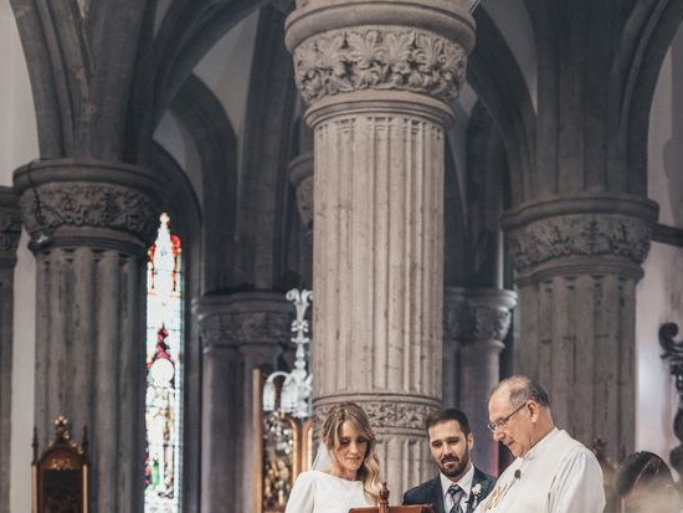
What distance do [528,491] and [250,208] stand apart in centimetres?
1510

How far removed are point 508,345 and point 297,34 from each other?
1186 cm

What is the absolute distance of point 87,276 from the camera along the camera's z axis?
16862mm

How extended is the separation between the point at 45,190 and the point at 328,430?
800 centimetres

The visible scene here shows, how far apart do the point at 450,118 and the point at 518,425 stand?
4.93 metres

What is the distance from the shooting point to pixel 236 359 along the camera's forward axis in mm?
22972

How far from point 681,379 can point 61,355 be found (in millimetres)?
5431

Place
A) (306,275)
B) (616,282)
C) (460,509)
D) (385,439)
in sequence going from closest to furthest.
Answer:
(460,509)
(385,439)
(616,282)
(306,275)

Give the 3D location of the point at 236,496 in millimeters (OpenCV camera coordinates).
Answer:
(-1158, 2646, 22992)

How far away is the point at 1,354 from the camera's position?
1735 centimetres

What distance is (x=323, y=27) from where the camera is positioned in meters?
12.5

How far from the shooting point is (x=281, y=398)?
69.1ft

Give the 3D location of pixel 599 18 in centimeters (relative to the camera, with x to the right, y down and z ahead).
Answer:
(217, -201, 1753)

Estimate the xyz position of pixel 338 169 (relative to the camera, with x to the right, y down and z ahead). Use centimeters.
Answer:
(-2, -52, 1242)

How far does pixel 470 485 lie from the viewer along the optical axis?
965 centimetres

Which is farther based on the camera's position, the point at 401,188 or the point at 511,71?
the point at 511,71

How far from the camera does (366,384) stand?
1205 centimetres

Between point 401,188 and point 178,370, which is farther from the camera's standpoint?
point 178,370

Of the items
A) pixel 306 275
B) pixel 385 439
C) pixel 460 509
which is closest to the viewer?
pixel 460 509

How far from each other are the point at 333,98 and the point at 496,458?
10.8m

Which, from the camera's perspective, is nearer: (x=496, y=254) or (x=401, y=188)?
(x=401, y=188)

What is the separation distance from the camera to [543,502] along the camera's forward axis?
803cm

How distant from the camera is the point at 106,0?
1716cm
